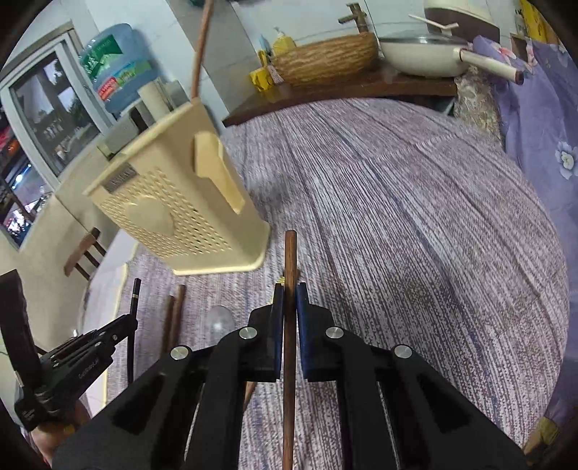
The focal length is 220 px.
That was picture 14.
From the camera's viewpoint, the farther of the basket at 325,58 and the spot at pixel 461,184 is the basket at 325,58.
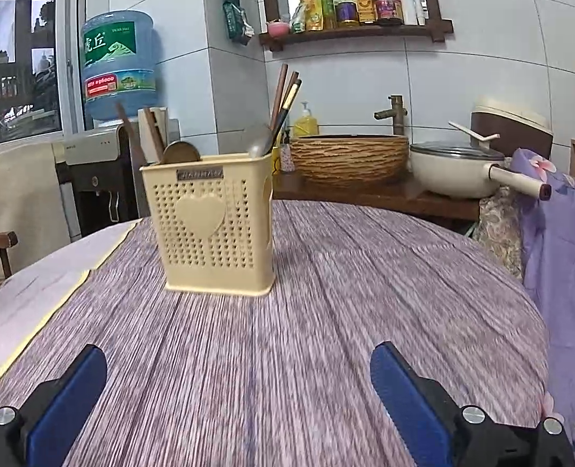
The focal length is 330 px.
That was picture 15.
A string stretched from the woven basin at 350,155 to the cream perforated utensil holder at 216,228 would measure 60.6cm.
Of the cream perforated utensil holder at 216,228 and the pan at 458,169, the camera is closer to the cream perforated utensil holder.
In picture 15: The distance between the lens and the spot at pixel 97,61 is 81.7cm.
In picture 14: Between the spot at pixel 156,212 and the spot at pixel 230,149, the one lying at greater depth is the spot at pixel 230,149.
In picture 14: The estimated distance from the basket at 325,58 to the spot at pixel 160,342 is 71.5cm.
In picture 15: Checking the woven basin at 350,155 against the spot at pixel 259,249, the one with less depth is the spot at pixel 259,249.
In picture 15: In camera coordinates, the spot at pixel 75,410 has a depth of 7.3cm.
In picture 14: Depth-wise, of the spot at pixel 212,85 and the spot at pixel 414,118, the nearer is the spot at pixel 414,118.
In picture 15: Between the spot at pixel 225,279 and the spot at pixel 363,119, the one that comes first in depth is the spot at pixel 225,279.
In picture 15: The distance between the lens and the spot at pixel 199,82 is 98.9cm.
